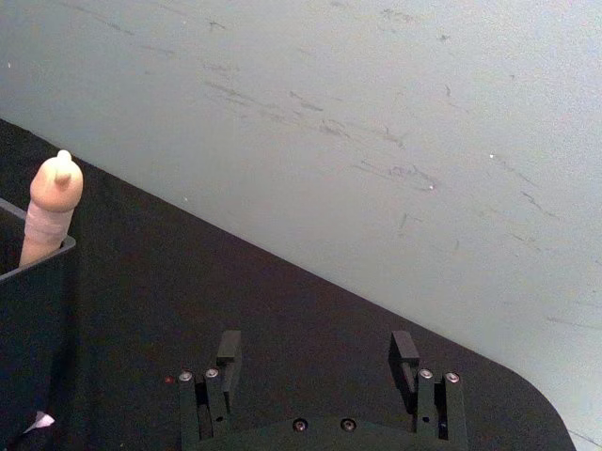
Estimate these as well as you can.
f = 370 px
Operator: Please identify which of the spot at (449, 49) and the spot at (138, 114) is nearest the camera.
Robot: The spot at (449, 49)
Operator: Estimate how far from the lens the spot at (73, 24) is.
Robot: 43.5 cm
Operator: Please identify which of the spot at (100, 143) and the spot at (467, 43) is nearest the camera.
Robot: The spot at (467, 43)
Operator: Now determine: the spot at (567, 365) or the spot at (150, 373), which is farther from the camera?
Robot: The spot at (567, 365)
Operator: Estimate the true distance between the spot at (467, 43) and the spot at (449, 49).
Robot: 1.5 cm
